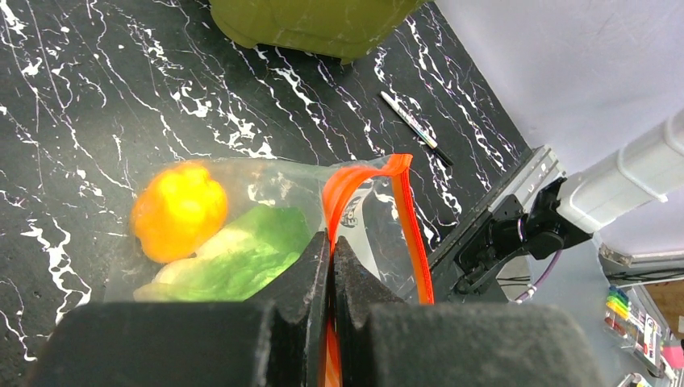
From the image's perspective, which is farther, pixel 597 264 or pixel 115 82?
pixel 597 264

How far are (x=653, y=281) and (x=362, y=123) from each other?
0.65 metres

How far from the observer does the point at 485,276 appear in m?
0.52

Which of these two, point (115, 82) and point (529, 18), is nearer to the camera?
point (115, 82)

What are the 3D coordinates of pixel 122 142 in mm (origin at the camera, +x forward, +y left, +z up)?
(343, 212, 54)

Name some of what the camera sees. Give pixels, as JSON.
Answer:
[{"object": "zip-top bag", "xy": [277, 193]}]

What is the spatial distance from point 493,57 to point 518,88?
0.257 feet

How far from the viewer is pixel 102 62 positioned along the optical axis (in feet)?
1.16

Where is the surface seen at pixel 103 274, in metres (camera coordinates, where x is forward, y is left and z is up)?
(0.307, 0.207, -0.069)

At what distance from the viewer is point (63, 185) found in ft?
1.02

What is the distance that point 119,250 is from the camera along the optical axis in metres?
0.32

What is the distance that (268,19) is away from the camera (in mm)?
386

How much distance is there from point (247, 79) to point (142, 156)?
0.16m

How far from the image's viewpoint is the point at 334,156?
1.512ft

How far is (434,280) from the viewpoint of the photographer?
0.49 meters

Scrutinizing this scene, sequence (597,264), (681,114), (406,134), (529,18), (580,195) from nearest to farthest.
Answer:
(681,114) → (580,195) → (406,134) → (529,18) → (597,264)

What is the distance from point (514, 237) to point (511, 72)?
36.1 cm

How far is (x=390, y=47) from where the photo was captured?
1.878 feet
